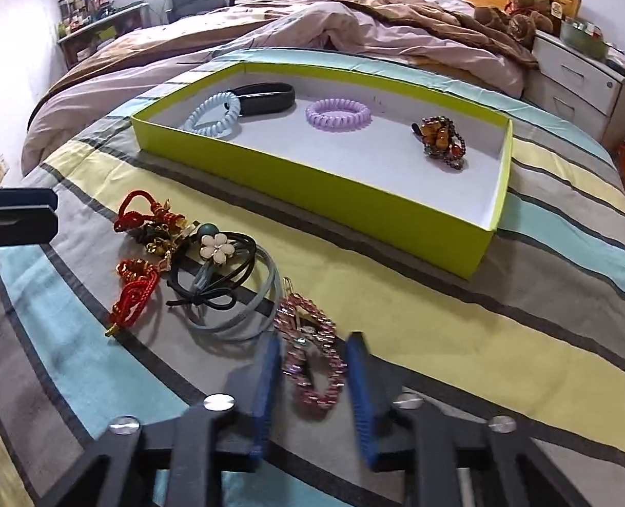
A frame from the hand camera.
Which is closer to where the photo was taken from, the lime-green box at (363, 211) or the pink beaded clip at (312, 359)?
the pink beaded clip
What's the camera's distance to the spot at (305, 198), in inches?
about 6.7 in
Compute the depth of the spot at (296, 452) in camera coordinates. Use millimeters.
about 99 mm
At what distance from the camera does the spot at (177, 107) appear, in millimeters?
about 260 mm
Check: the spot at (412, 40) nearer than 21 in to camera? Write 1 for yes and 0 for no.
0
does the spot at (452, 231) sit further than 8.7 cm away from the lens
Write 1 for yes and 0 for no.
1
